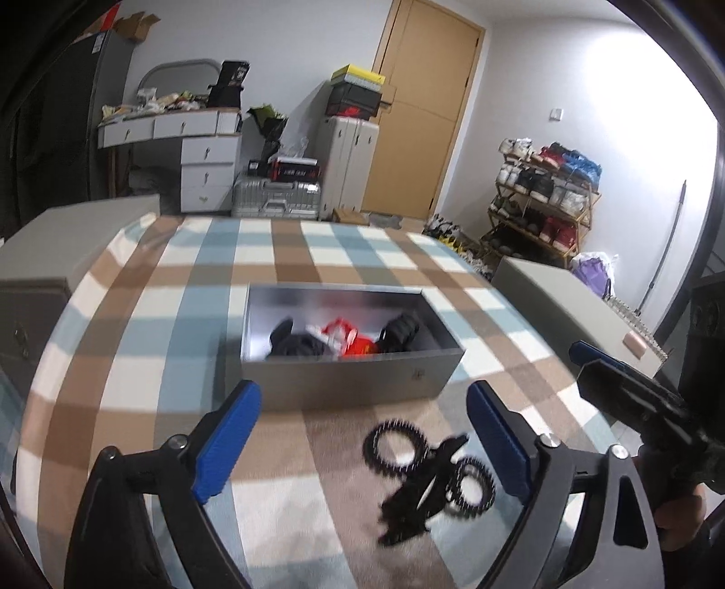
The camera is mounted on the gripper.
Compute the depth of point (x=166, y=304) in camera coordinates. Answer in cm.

In this image, the depth of point (x=166, y=304) is roughly 27.6cm.

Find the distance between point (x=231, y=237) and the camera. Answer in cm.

The distance from the camera to point (x=231, y=237) is 45.3cm.

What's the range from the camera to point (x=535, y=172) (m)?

Point (x=535, y=172) is at a depth of 1.235m.

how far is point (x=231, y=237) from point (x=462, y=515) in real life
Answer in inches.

A string stretched from point (x=462, y=515) to point (x=231, y=237) would measure 20.4in.

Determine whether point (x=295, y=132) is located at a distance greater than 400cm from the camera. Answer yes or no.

no

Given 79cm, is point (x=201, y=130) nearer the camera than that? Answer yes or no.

no

